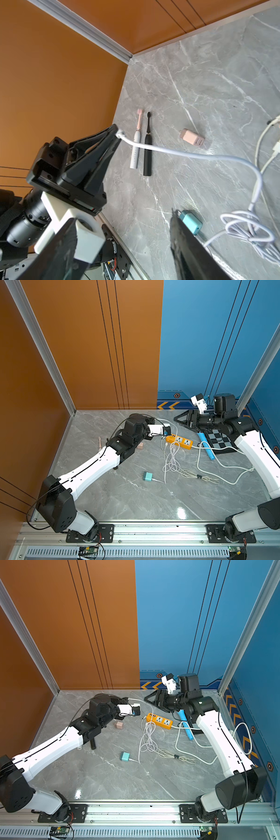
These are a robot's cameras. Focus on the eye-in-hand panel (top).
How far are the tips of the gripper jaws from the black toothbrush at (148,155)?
44.6 centimeters
